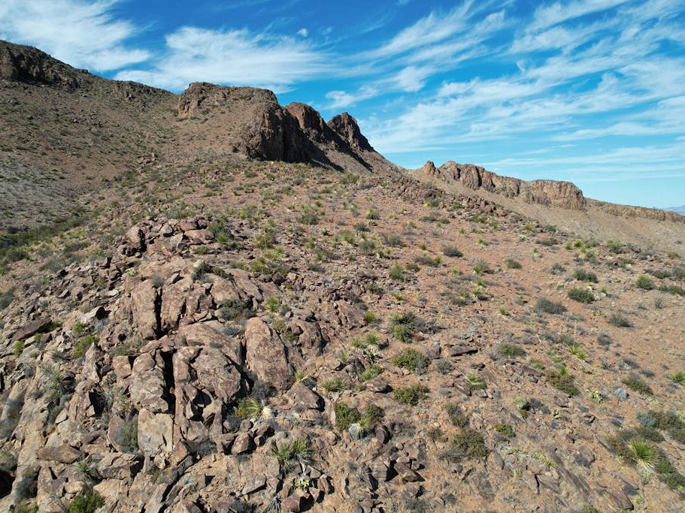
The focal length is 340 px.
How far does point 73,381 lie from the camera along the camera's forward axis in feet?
27.1

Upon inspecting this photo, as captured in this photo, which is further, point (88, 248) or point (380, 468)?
point (88, 248)

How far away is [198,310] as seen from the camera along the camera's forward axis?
974 centimetres

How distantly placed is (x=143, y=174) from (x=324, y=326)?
33075 millimetres

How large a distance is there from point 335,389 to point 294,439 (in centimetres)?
152

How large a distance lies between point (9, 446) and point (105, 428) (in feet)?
8.64

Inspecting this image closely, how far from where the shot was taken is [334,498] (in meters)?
6.17

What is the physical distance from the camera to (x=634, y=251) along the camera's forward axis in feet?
54.9

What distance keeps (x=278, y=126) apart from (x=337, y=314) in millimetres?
37390

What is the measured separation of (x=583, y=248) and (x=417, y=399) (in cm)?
1345

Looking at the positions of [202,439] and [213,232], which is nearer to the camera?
[202,439]

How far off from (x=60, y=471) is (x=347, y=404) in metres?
5.91

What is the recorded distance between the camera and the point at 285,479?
6.28m

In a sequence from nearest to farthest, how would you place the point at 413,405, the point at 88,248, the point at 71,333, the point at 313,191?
the point at 413,405 < the point at 71,333 < the point at 88,248 < the point at 313,191

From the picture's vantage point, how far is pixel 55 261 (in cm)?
1643

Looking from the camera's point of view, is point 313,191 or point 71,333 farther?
point 313,191

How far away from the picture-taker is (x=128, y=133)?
44920 mm

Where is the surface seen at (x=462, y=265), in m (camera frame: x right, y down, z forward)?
(5.29, 0.39, 15.49)

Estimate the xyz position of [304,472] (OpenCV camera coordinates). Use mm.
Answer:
(-715, 4049, 6404)

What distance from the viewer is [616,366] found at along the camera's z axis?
9467 mm

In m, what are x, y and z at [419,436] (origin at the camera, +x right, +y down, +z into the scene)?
(1.60, 3.81, 7.35)

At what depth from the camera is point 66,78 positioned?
51.1 m

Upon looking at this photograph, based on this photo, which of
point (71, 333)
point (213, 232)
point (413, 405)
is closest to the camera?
point (413, 405)
